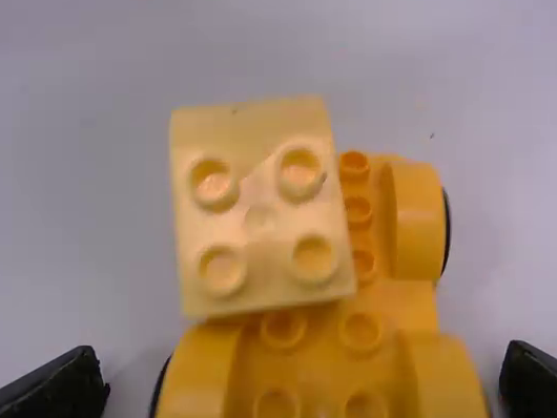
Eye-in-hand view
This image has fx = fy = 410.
Can you tell me which is farther away, the point at (270, 241) or the point at (138, 388)?
the point at (138, 388)
Give an estimate of the distance between the point at (516, 402) and the point at (344, 241). Use centimeters.
5.2 cm
What's the depth to the point at (341, 342)? Use centimeters.
8.2 cm
